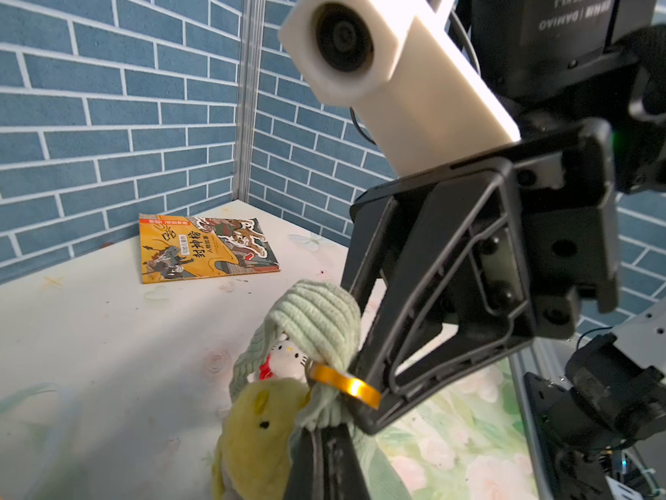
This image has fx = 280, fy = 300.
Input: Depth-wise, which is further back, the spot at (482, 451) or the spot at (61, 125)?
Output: the spot at (61, 125)
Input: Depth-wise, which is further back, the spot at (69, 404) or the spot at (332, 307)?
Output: the spot at (69, 404)
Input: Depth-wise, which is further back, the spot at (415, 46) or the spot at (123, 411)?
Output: the spot at (123, 411)
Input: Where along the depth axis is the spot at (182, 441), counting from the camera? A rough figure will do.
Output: 26 cm
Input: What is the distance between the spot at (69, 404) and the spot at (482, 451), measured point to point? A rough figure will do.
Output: 46 cm
